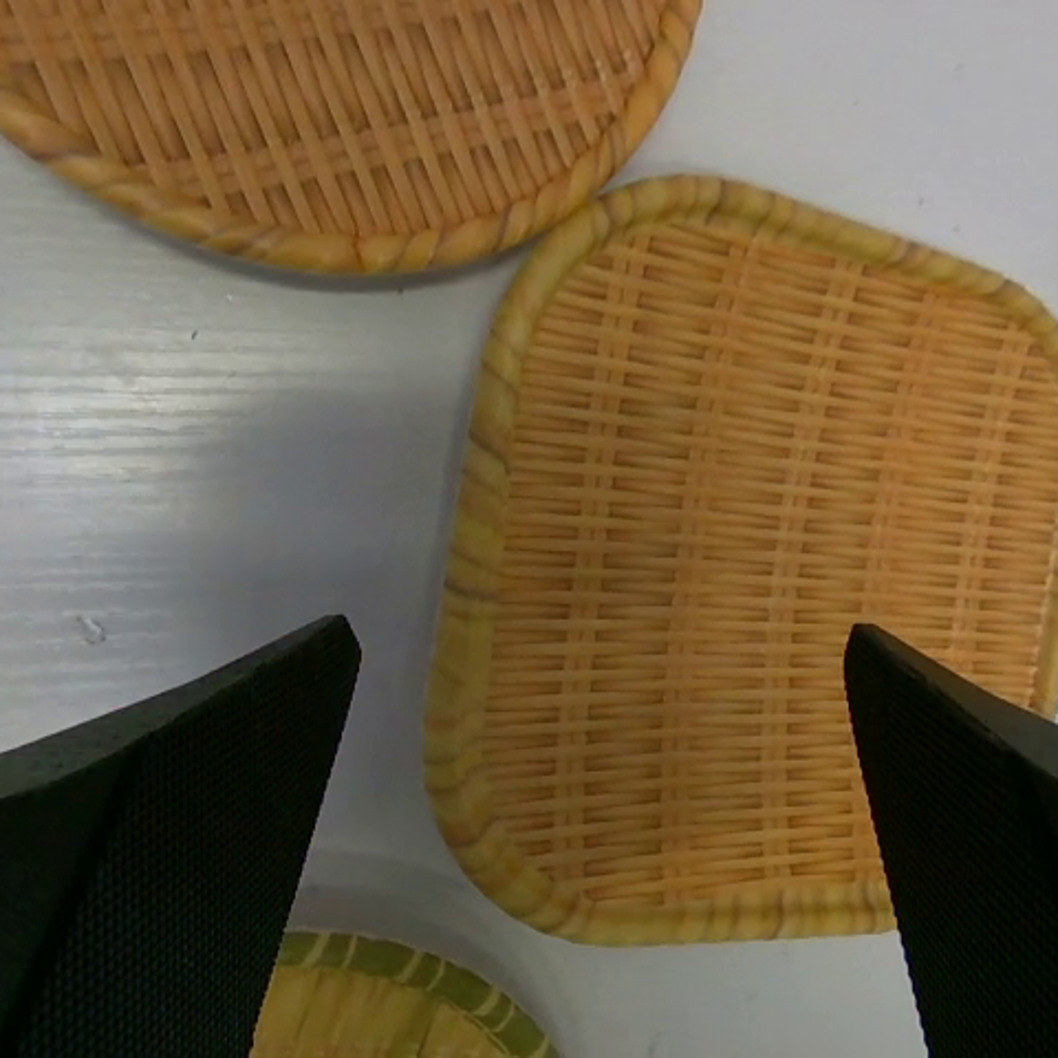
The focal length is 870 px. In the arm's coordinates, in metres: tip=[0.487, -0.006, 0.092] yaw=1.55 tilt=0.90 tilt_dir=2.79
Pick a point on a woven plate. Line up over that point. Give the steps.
Woven plate: pixel (292, 133)
Going straight down, the gripper lands at: (507, 595)
Gap right in the image ≈ -0.049 m
Gap up in the image ≈ 0.101 m
Image right, in the arm's axes = (cos(yaw), sin(yaw)) = (cos(1.55), sin(1.55)) = (0.021, 1.000)
Image up, in the arm's axes = (-sin(yaw), cos(yaw)) = (-1.000, 0.021)
Move = gap right · image right + gap up · image up = -0.049 · (0.021, 1.000) + 0.101 · (-1.000, 0.021) = (-0.102, -0.047) m
Goal = tip + move = (0.487, -0.006) + (-0.102, -0.047) = (0.385, -0.053) m
Distance to move = √((-0.102)² + (-0.047)²) = 0.112 m
Already lined up (within 0.02 m)? 0.112 ≥ 0.02, so no
